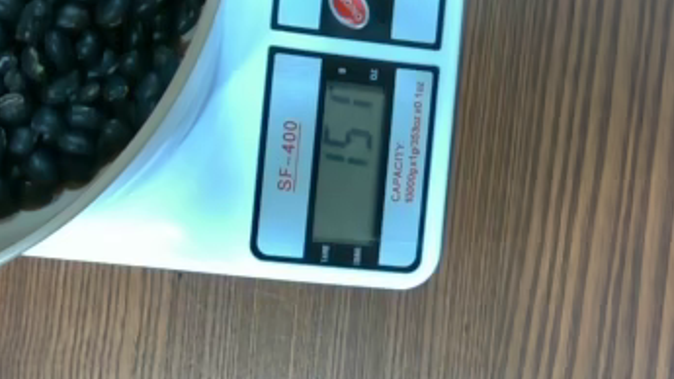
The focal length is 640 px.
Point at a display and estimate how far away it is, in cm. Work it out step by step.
Pixel: (346, 192)
Edge pixels: (344, 243), (356, 85)
Span in pixels = sqrt((356 - 344)**2 + (243 - 85)**2) = 158 px
True span ~ 5.1 cm
Distance from the camera = focal length * true span / span in pixels = 640 * 5.1 / 158 = 20.7 cm
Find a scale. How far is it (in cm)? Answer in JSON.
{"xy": [294, 192], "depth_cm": 20.2}
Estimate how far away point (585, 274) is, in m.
0.22
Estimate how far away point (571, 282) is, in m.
0.22
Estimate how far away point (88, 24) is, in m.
0.17
